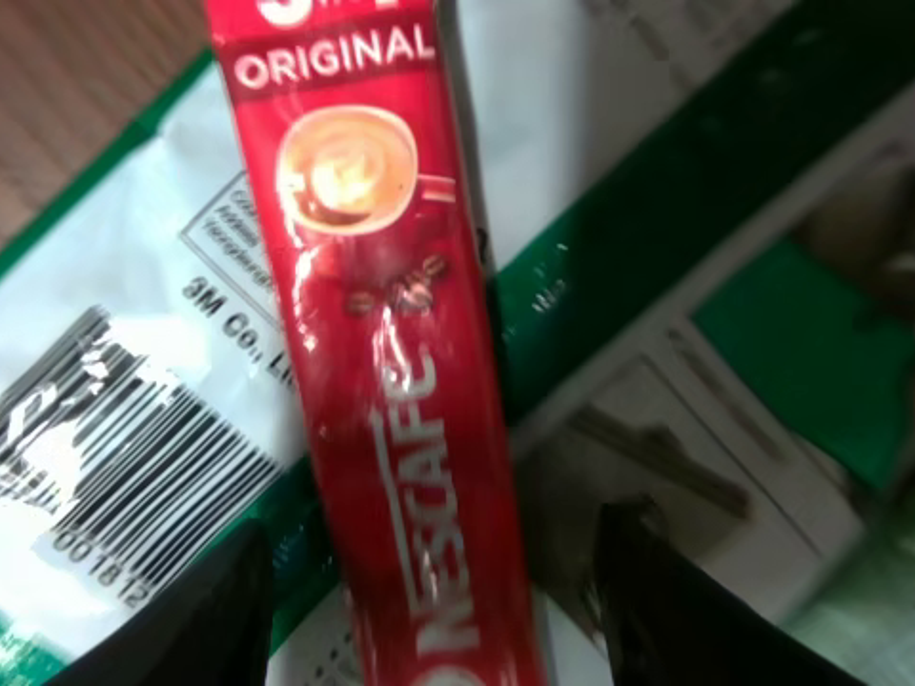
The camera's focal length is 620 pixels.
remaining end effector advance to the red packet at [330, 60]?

Still 0.012 m.

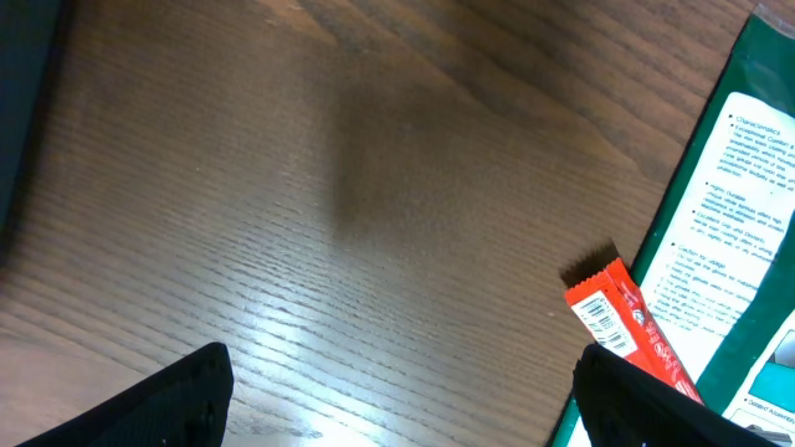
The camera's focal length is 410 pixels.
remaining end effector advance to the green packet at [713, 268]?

Still 0.095 m.

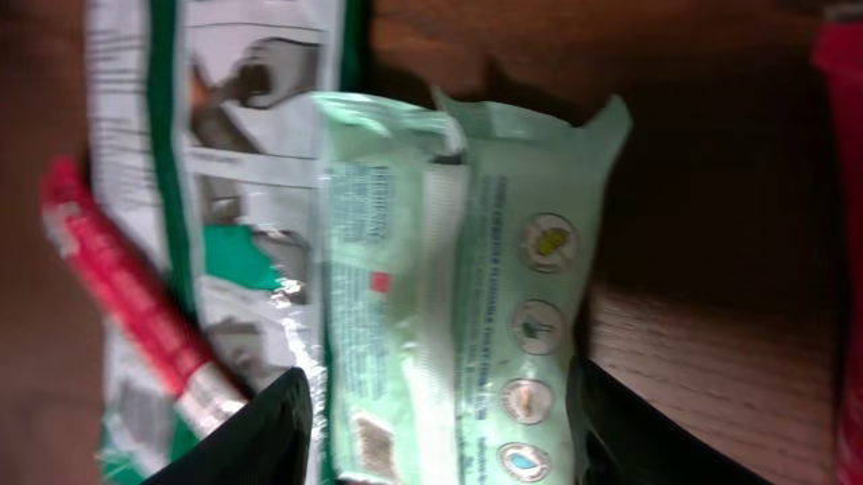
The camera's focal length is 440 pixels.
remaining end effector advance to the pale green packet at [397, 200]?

Still 0.032 m.

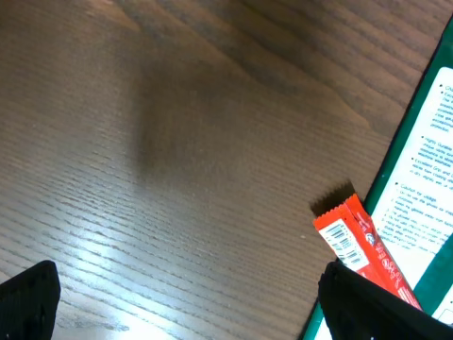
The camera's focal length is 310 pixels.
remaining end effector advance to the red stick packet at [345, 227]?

Still 0.085 m.

